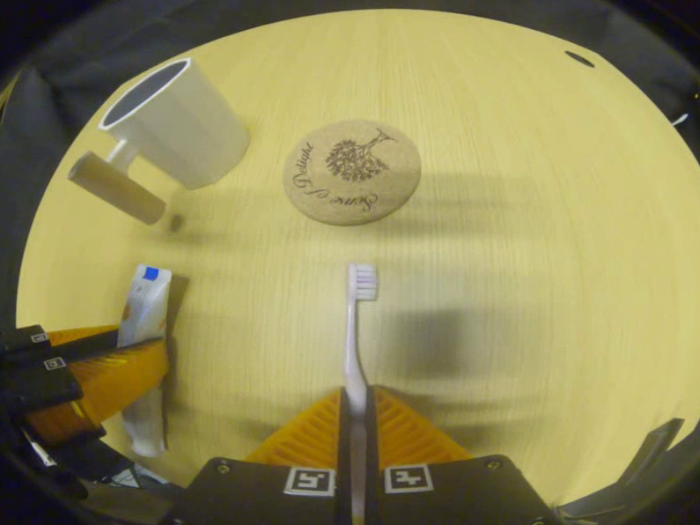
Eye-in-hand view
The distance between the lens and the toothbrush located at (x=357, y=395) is 13.2cm.
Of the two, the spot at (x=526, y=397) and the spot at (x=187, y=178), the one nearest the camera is the spot at (x=526, y=397).
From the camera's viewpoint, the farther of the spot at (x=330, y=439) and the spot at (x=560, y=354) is the spot at (x=560, y=354).
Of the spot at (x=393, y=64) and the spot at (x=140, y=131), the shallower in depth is the spot at (x=140, y=131).
